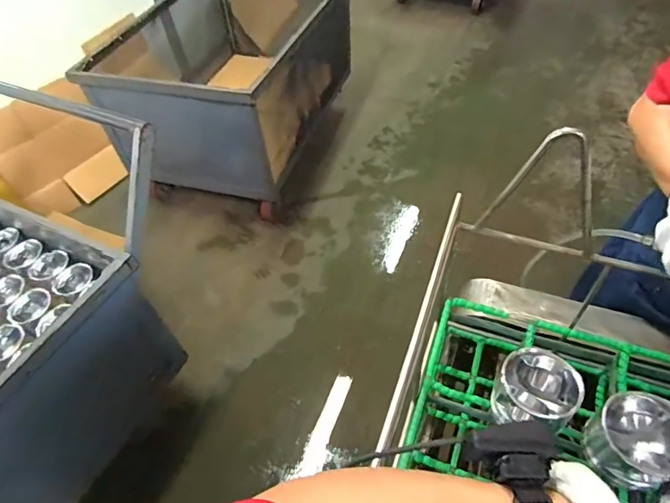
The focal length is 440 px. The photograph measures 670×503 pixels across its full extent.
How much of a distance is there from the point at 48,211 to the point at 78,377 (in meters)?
1.351

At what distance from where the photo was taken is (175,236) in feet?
6.131

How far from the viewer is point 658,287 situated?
0.723 m

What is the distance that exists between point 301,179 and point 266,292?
1.992 feet

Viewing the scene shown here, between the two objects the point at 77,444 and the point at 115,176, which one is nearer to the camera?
the point at 77,444

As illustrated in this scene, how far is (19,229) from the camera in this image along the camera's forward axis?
1.216 meters

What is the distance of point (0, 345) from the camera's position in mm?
987

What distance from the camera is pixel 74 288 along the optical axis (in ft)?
3.576

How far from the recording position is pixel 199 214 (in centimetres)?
193.5

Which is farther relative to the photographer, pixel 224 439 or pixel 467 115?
pixel 467 115

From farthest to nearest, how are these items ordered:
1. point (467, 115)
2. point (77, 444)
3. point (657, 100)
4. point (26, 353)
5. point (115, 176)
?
1. point (467, 115)
2. point (115, 176)
3. point (77, 444)
4. point (26, 353)
5. point (657, 100)

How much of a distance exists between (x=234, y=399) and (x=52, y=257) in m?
0.652

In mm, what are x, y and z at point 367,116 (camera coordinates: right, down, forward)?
(165, -680, 2209)

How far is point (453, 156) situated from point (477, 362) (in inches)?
84.10

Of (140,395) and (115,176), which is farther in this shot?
(115,176)

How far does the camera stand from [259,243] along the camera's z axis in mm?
1830

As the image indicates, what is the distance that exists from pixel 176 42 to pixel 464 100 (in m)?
1.656

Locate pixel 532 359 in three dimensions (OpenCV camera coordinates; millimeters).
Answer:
(260, 141, 576)

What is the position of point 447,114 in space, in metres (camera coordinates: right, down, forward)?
(0.682, -0.827, 2.655)

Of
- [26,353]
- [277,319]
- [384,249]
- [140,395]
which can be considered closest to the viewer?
[26,353]

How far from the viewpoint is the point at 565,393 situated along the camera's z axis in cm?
56.5

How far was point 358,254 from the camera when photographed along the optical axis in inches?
68.24

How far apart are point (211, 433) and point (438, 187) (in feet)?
6.568
